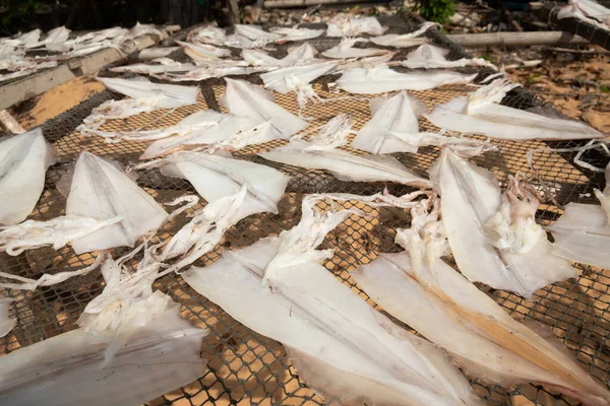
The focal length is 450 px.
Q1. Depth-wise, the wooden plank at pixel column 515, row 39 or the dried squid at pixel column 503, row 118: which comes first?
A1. Pretty sure it's the dried squid.

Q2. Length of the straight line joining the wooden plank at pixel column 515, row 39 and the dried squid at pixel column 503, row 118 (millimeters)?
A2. 601 mm or so.

